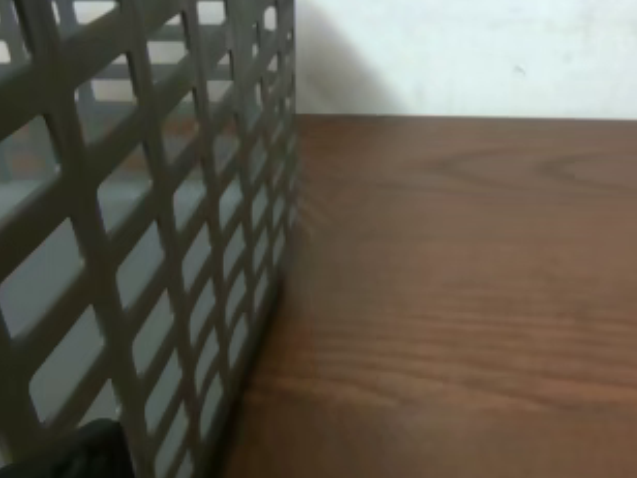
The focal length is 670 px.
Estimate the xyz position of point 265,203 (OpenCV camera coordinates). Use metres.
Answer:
(-0.024, -0.017, 0.341)

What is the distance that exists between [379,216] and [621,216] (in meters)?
0.170

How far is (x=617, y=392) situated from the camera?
311 millimetres

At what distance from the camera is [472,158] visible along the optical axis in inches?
21.04

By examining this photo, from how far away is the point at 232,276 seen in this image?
29.0cm

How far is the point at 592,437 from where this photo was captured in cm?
29.2

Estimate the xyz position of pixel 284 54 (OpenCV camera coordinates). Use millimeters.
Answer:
(-16, -92, 343)

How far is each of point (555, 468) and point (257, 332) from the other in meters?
0.159

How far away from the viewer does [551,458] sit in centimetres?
28.6

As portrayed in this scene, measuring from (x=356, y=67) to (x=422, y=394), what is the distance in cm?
36.6

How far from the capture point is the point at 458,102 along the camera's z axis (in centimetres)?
60.6

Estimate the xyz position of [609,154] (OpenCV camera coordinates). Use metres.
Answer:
(0.238, -0.070, 0.518)

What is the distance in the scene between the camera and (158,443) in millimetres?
222

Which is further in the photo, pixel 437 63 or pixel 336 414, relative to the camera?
pixel 437 63

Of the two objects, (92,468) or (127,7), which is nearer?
(92,468)

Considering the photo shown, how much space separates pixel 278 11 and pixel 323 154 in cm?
24.7

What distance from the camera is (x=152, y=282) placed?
0.199 metres

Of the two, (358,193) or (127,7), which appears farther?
(358,193)

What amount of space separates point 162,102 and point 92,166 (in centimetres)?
4.2

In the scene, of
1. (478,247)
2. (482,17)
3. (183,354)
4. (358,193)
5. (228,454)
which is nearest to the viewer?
(183,354)

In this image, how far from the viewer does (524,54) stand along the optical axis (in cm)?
56.7

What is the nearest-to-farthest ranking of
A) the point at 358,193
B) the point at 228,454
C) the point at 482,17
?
1. the point at 228,454
2. the point at 358,193
3. the point at 482,17
